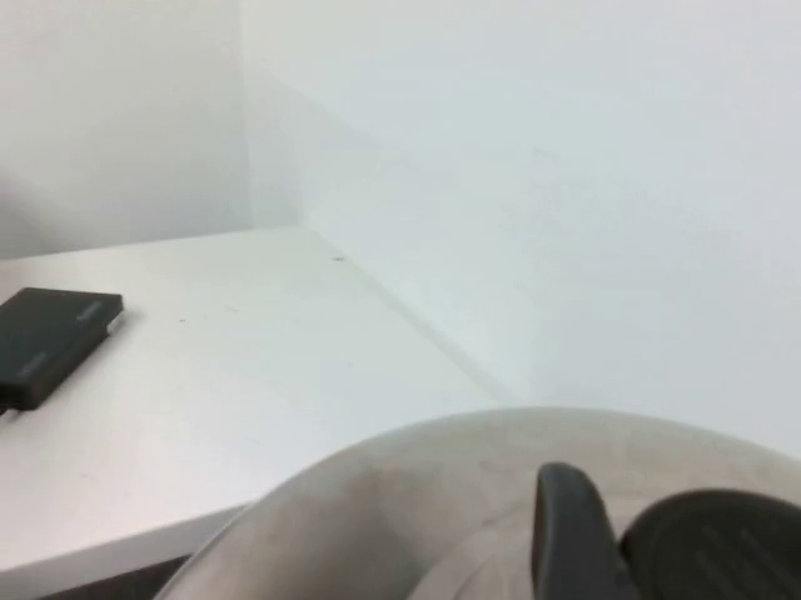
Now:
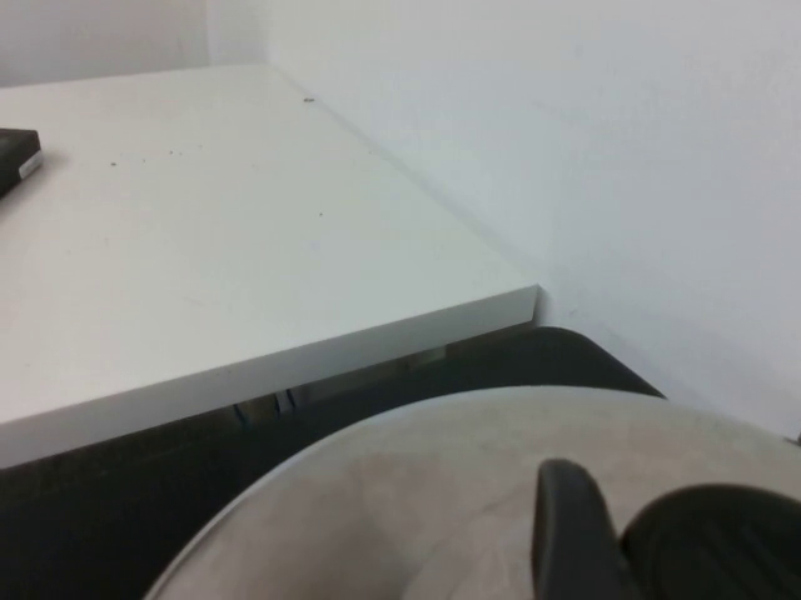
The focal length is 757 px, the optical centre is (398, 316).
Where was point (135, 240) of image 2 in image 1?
[203, 388]
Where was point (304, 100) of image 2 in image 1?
[335, 259]
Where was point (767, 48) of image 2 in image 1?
[670, 271]
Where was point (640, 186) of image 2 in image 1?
[595, 356]
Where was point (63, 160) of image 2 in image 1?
[141, 317]
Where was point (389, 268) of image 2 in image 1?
[405, 410]
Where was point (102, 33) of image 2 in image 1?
[165, 197]
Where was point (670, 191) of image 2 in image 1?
[616, 362]
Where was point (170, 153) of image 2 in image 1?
[227, 309]
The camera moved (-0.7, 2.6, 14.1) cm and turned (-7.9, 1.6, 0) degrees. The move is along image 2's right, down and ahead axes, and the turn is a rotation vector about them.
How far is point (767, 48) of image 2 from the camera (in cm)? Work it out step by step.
In image 1: (670, 271)
Lens distortion: small
Without the rotation = (670, 271) rotated by (7.9, -1.6, 0) degrees = (651, 166)
Parallax in y = 166 - 48 = 118 px
Pixels from centre = 166 - 316 = -150 px
Depth = (focal length * move down - pixels from centre * move ahead) / parallax = (757 * 2.6 - (-150) * 14.1) / 118 = (1968.2 - (-2115)) / 118 = 4083.2 / 118 = 34.6 cm
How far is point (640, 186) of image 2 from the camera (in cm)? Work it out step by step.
In image 1: (595, 356)
Lens distortion: small
Without the rotation = (595, 356) rotated by (7.9, -1.6, 0) degrees = (573, 252)
Parallax in x = 573 - 640 = -67 px
Pixels from centre = 573 - 398 = 175 px
Depth = (focal length * move right - pixels from centre * move ahead) / parallax = (757 * (-0.7) - 175 * 14.1) / (-67) = (-529.9 - 2467.5) / (-67) = -2997.4 / (-67) = 44.7 cm
